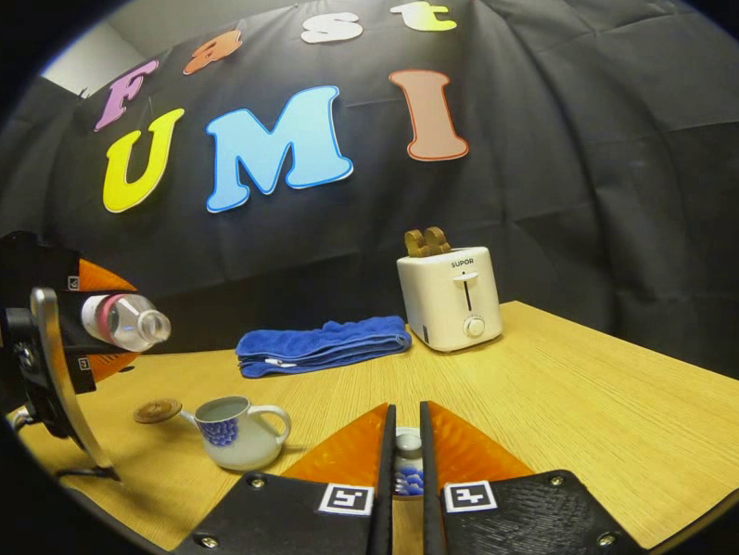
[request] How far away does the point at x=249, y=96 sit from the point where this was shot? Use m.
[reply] About 0.615 m.
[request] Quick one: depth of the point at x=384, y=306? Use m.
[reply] About 0.664 m.
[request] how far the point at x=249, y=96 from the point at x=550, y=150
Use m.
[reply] About 0.798 m.
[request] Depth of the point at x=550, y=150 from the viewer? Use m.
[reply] About 0.561 m.
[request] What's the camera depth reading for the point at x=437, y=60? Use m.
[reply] About 0.631 m.
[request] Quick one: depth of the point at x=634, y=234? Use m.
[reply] About 0.419 m.
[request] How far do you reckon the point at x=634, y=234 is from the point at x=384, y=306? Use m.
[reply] About 0.587 m.
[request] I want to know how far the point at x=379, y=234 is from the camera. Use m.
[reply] About 0.653 m.
